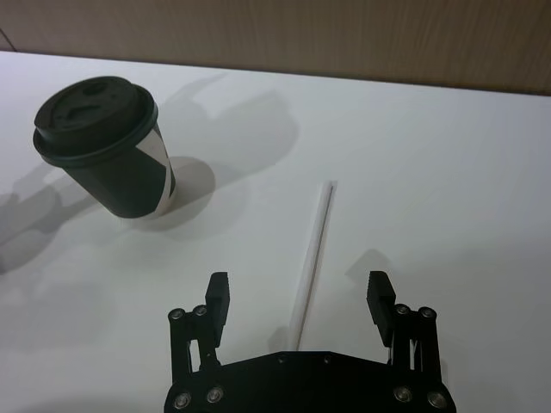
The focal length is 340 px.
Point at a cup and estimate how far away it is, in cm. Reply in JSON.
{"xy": [98, 132], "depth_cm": 22.3}
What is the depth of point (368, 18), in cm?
35.2
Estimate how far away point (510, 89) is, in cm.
35.9
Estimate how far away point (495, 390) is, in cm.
19.6
